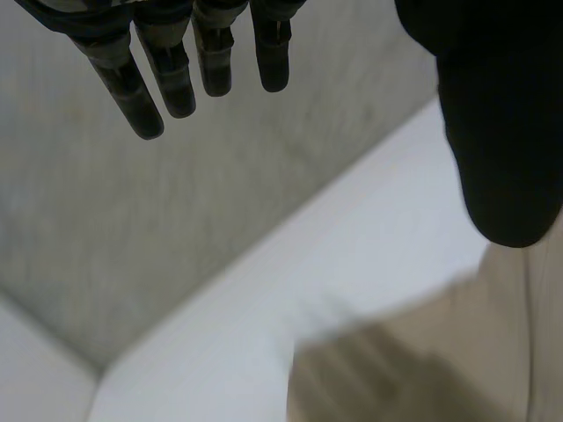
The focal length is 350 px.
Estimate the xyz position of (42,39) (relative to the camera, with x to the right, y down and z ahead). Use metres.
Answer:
(-0.399, -0.291, 0.569)

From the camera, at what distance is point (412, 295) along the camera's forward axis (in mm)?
346

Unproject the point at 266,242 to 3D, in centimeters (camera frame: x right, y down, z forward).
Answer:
(-3.4, 5.8, 71.5)

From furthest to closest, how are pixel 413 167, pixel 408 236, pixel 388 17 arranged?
pixel 388 17 > pixel 413 167 > pixel 408 236

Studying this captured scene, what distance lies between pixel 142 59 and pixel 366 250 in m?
0.510

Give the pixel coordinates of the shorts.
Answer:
[423, 370]

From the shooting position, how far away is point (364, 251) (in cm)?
46.1

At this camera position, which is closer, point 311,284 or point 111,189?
point 311,284

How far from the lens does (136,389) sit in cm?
53.9

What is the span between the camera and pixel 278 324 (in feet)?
1.459

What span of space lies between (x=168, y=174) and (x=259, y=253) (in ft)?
0.762

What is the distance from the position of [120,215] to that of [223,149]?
23.1cm

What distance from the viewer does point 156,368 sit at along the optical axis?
0.556 m

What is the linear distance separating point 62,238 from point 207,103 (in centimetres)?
36.6

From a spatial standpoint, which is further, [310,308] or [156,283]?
[156,283]

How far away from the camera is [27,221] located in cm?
60.5

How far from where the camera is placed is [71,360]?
0.645 m

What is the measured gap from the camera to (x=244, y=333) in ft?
1.561
